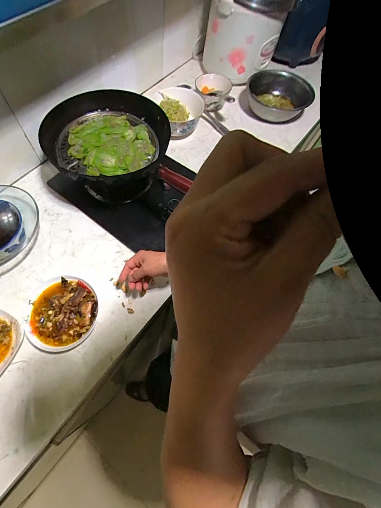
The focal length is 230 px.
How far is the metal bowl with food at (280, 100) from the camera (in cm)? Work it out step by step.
Edges: (246, 96), (315, 96)
Actual span ≈ 24.7 cm
Span in the image = 315 - 246 = 69 px
Distance = focal length × actual span / span in the image = 230 × 24.7 / 69 = 82.3 cm
